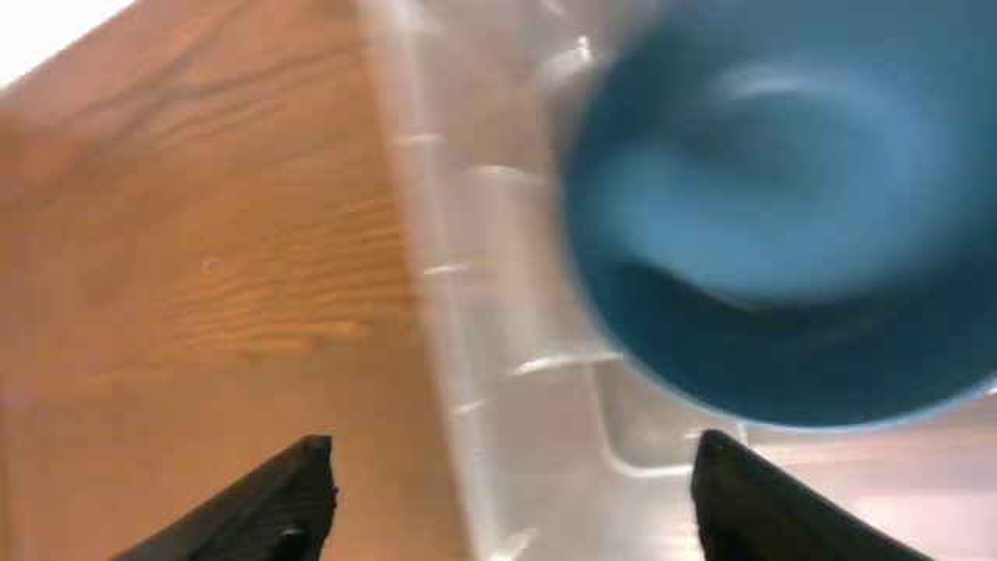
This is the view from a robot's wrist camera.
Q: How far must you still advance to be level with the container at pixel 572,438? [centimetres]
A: 15.9 cm
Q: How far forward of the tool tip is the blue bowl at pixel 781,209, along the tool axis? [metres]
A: 0.148 m
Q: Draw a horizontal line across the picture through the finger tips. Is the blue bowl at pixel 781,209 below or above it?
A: above
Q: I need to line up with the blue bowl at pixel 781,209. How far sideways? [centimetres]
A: right 12.6 cm
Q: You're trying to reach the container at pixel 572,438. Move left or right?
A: right
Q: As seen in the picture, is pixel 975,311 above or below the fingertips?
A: above
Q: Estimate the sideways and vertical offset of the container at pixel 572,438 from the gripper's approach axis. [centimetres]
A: right 4.2 cm, then down 14.4 cm
